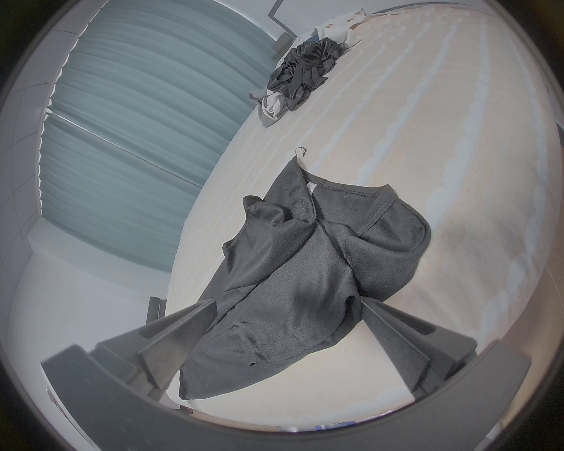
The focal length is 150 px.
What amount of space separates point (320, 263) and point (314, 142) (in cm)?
18.9

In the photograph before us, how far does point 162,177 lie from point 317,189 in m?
1.815

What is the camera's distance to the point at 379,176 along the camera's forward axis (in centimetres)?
12.3

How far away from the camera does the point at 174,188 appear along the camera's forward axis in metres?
1.457

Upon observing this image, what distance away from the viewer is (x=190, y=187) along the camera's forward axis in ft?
5.003

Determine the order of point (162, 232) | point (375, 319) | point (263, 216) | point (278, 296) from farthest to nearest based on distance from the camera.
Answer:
point (162, 232)
point (263, 216)
point (278, 296)
point (375, 319)

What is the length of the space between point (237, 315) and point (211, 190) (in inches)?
29.22

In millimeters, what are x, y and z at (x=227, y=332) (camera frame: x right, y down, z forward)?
(-77, 151, 182)

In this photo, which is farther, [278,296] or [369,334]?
[278,296]

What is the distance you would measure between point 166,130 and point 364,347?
72.40 inches

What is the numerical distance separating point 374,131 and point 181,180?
5.916ft

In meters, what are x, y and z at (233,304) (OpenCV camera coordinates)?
(-0.069, 0.115, 0.201)

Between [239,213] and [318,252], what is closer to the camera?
[318,252]

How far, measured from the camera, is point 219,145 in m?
1.378

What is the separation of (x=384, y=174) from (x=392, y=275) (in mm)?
88

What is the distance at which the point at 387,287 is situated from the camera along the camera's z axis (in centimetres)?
8.7

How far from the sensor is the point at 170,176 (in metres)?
1.364

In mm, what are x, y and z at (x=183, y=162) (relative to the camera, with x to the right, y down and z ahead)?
(-1016, -659, 1342)

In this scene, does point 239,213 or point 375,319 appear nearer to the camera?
point 375,319

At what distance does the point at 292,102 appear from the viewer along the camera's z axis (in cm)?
31.8

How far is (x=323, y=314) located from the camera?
0.104 meters

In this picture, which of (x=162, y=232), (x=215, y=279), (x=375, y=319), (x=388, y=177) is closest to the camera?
(x=375, y=319)

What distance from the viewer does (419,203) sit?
3.51 inches
